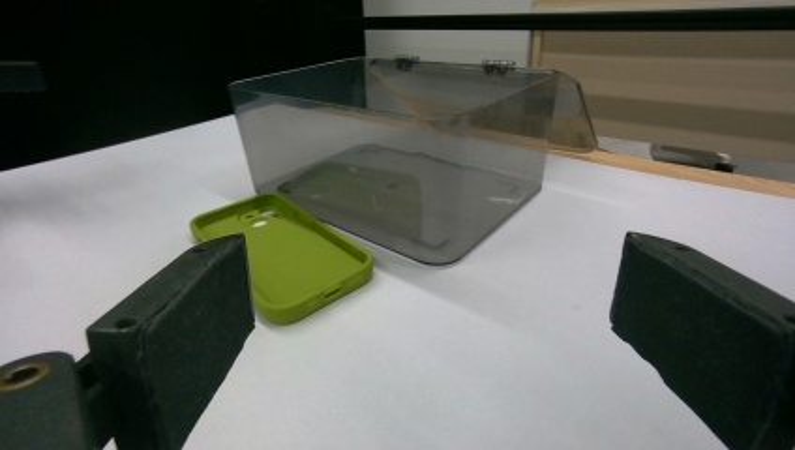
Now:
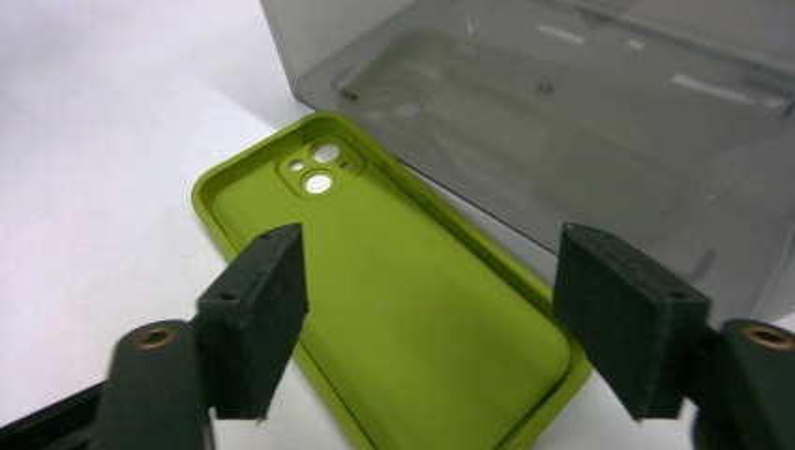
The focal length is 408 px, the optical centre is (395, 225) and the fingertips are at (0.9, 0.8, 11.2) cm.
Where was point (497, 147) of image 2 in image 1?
[359, 208]
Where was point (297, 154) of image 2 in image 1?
[251, 212]
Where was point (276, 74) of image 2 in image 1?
[248, 184]
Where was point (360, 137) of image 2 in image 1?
[286, 202]
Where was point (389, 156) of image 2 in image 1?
[300, 209]
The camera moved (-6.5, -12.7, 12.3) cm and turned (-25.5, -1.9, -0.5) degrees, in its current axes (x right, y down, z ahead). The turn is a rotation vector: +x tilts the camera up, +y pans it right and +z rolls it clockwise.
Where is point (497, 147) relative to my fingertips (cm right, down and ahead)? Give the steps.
Match in image 1: (359, 208)
Lens distortion: small
Corrected for the turn = (359, 208) rotated by (25.5, 1.9, 0.5) degrees = (370, 9)
Parallax in y = 9 − 147 = -138 px
Pixels from centre = 9 − 225 = -216 px
Depth = (focal length × move down − pixels from centre × move ahead) / parallax = (408 × (-12.7) − (-216) × 12.3) / (-138) = (-5181.6 − (-2656.8)) / (-138) = -2524.8 / (-138) = 18.3 cm
Right of the camera = (x − centre x) × depth / focal length = (497 − 395) × 18.3 / 408 = 4.6 cm
Down from the camera = (y − centre y) × depth / focal length = (147 − 225) × 18.3 / 408 = -3.5 cm
From the fingertips = (right, down, depth) − fingertips = (4.6, -3.5, 18.3) − (0.9, 0.8, 11.2) = (3.7, -4.3, 7.1) cm
Between the fingers? no
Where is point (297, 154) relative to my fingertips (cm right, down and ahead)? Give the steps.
Match in image 1: (251, 212)
Lens distortion: small
Corrected for the turn = (251, 212) rotated by (25.5, 1.9, 0.5) degrees = (250, 14)
Parallax in y = 14 − 154 = -140 px
Pixels from centre = 14 − 225 = -211 px
Depth = (focal length × move down − pixels from centre × move ahead) / parallax = (408 × (-12.7) − (-211) × 12.3) / (-140) = (-5181.6 − (-2595.3)) / (-140) = -2586.3 / (-140) = 18.5 cm
Right of the camera = (x − centre x) × depth / focal length = (297 − 395) × 18.5 / 408 = -4.4 cm
Down from the camera = (y − centre y) × depth / focal length = (154 − 225) × 18.5 / 408 = -3.2 cm
From the fingertips = (right, down, depth) − fingertips = (-4.4, -3.2, 18.5) − (0.9, 0.8, 11.2) = (-5.3, -4.0, 7.3) cm
Between the fingers? no
